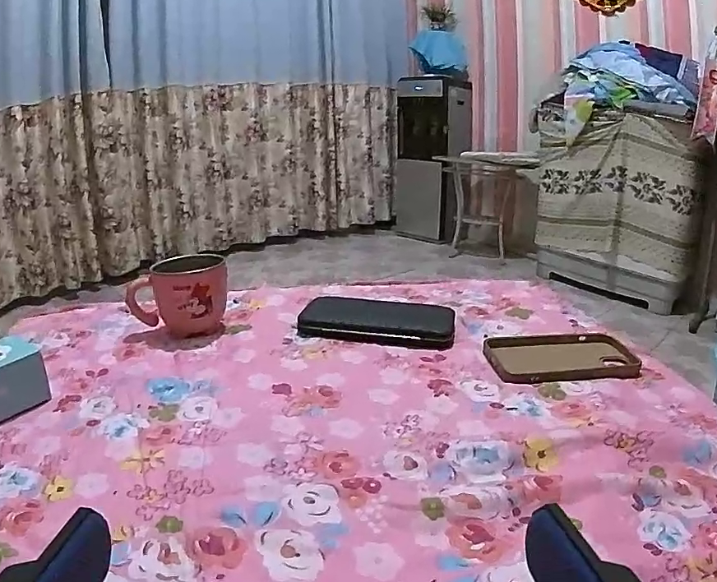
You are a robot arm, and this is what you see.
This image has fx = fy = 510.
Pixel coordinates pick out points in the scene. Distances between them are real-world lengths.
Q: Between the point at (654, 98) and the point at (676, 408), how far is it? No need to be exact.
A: approx 203 centimetres
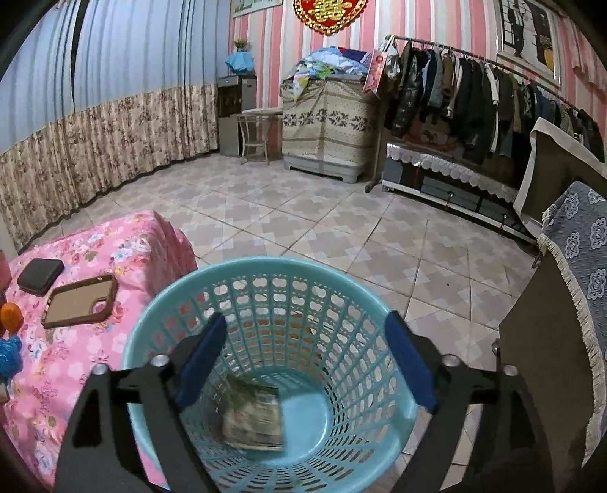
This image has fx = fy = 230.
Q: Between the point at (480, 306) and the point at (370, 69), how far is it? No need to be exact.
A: approx 165 centimetres
